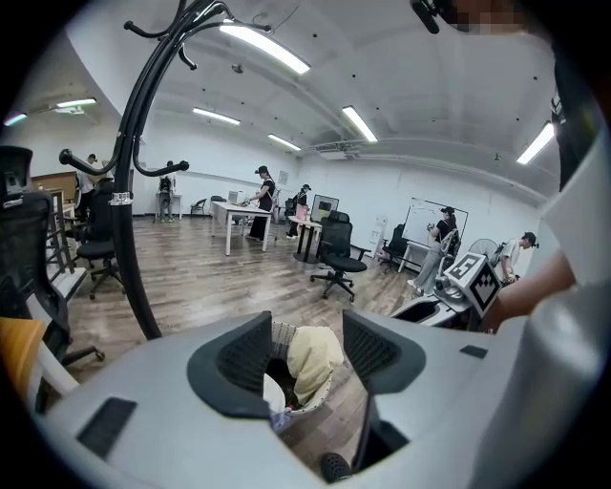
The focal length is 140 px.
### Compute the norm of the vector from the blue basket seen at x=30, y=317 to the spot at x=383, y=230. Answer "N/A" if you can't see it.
N/A

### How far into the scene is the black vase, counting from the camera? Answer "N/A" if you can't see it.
N/A

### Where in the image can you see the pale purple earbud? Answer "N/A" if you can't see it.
N/A

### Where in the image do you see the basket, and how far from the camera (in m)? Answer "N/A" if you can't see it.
x=282, y=337, 0.69 meters

